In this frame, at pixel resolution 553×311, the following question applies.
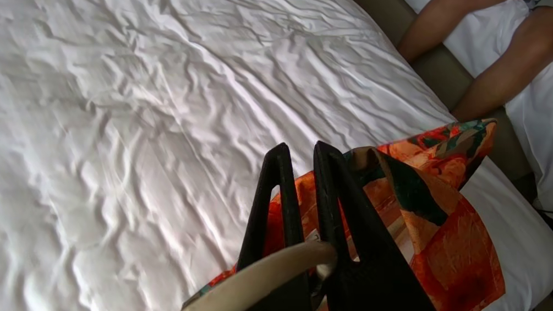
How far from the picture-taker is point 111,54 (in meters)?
0.669

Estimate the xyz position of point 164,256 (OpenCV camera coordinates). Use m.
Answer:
(-0.166, 0.150, 0.517)

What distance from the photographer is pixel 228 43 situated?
750mm

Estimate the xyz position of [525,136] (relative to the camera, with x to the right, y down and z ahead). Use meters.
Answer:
(0.832, -0.062, 1.205)

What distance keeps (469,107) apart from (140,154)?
3.934 ft

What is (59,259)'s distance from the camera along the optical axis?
1.569 ft

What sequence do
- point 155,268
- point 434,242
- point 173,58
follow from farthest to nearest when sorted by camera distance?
point 173,58 > point 155,268 > point 434,242

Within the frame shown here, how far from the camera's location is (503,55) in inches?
46.61

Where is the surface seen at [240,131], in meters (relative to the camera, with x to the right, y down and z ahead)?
(-0.068, -0.042, 0.655)

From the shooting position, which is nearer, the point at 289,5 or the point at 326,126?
the point at 326,126

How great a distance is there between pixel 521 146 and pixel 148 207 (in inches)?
49.05

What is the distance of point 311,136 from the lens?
2.237 feet

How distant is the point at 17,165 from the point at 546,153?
1.405 metres

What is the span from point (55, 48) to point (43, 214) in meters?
0.319

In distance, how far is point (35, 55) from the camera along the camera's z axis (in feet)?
2.057

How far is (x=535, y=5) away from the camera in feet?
3.909

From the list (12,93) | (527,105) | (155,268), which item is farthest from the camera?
(527,105)

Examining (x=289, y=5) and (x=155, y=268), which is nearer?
(x=155, y=268)

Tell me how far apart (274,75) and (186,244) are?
385 mm

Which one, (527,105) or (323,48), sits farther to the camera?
(527,105)

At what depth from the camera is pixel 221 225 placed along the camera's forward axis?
561mm

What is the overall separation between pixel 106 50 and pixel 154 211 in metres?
0.335

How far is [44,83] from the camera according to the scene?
0.606 meters
